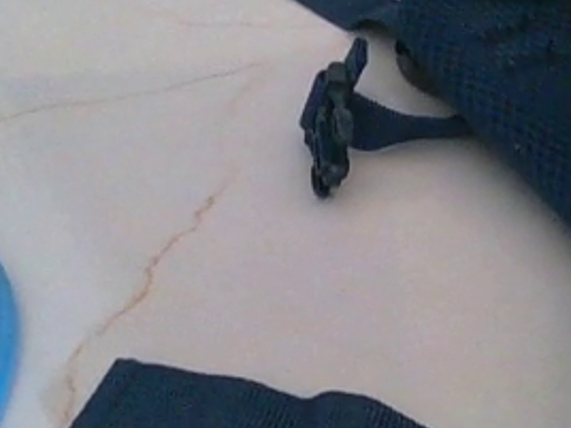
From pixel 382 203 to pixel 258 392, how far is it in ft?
0.239

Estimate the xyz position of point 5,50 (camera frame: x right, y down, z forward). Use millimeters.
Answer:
(-110, -65, 341)

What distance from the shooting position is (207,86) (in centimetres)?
29.8

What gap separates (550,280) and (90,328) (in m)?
0.119

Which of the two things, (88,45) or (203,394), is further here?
(88,45)

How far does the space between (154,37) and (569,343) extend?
20.6 cm

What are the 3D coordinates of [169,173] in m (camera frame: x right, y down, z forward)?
(-0.036, -0.012, 0.265)

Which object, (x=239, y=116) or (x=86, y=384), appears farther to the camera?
(x=239, y=116)

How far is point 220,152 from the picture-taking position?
0.882 ft

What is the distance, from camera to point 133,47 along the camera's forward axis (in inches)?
12.86

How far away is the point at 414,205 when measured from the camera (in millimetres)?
236

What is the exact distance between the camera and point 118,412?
0.198 m

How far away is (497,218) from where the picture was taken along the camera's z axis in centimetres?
22.6

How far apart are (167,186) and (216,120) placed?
0.111 ft

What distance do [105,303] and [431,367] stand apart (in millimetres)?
90

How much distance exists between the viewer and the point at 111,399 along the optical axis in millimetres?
201

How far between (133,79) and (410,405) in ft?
0.570

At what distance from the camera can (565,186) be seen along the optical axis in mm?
208

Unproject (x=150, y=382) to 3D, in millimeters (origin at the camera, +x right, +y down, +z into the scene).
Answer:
(-32, 40, 201)

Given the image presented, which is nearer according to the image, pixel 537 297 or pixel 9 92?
pixel 537 297

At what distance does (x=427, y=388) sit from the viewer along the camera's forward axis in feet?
0.625
